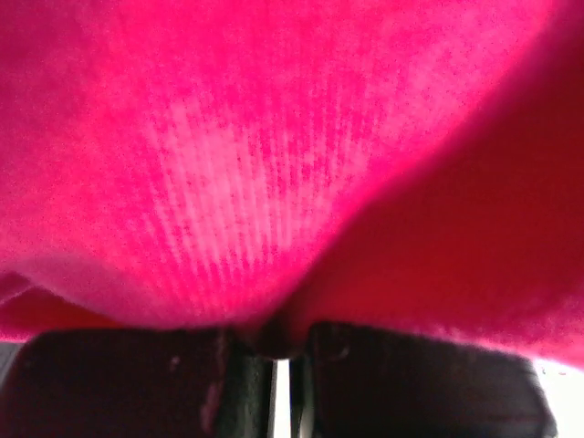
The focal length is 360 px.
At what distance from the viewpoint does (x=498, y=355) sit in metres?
0.033

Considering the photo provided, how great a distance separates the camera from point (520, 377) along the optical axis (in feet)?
0.109

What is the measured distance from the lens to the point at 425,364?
0.034m

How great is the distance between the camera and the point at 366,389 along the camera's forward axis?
31mm

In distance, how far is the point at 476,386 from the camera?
3.2 cm

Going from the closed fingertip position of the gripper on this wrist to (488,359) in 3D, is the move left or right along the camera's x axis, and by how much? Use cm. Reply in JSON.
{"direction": "right", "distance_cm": 2.1}

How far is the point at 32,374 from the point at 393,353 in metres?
0.032

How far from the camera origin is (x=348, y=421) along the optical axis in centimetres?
3.4

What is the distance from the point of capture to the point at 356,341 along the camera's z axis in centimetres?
3.4

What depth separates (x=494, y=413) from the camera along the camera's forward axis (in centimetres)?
3.0

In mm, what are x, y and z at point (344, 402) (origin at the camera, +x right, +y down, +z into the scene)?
(5, 18, 35)

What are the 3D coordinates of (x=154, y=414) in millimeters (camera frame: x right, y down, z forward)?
(-12, 17, 31)

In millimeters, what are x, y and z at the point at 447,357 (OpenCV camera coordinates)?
(15, 13, 35)

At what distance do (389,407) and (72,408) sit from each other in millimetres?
27

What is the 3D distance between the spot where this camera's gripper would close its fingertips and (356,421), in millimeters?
117

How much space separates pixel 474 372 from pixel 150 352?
30mm

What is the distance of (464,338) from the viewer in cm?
3.4

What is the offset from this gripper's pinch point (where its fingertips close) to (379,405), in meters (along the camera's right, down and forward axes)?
(0.011, -0.003, -0.119)
